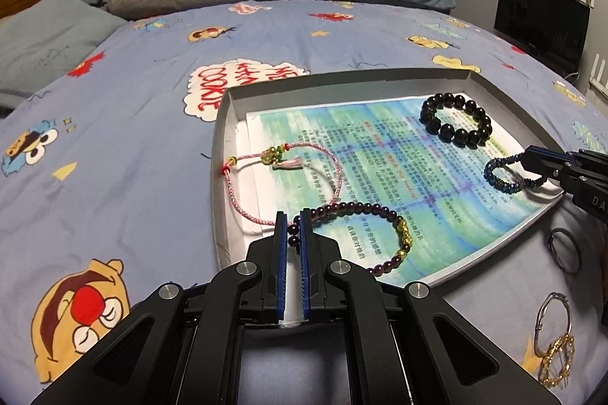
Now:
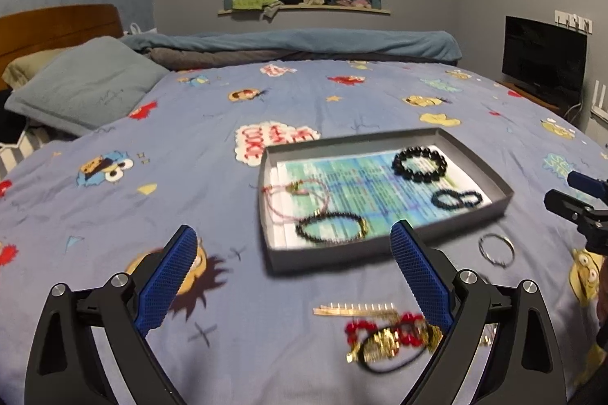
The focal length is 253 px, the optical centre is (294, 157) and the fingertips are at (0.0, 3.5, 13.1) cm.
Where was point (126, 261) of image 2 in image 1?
[36, 298]
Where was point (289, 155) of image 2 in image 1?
[265, 100]
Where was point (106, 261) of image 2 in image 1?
[14, 298]
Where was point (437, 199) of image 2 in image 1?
[493, 174]
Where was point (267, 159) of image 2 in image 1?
[230, 108]
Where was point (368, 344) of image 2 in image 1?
out of view
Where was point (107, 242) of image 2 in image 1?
[17, 264]
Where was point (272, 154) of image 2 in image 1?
[238, 100]
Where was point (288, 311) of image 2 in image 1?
out of view
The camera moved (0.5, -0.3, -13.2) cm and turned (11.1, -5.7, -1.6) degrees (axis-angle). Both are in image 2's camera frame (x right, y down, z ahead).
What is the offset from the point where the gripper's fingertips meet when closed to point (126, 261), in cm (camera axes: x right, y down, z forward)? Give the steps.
Match in image 1: (36, 298)
Lens distortion: too large to triangulate
Estimated depth ≈ 20.4 cm
Right of the camera ≈ -17.6 cm
Down from the camera ≈ 10.9 cm
From the fingertips = (right, down, depth) - fingertips = (-17.6, 10.9, 20.4) - (0.0, 3.5, 13.1) = (-17.6, 7.4, 7.3) cm
Between the fingers? no
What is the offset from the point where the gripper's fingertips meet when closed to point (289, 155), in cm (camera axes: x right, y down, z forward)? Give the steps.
Match in image 1: (265, 100)
Lens distortion: small
Corrected for the turn = (265, 100) rotated by (-11.1, 5.7, 1.6) degrees = (292, 150)
Parallax in y = 150 - 155 = -5 px, too small to triangulate
Estimated depth ≈ 36.5 cm
Right of the camera = (x - centre x) · depth / focal length = (289 - 294) · 36.5 / 253 = -0.7 cm
Down from the camera = (y - centre y) · depth / focal length = (155 - 157) · 36.5 / 253 = -0.3 cm
From the fingertips = (right, down, depth) - fingertips = (-0.7, -0.3, 36.5) - (0.0, 3.5, 13.1) = (-0.7, -3.8, 23.4) cm
Between the fingers? no
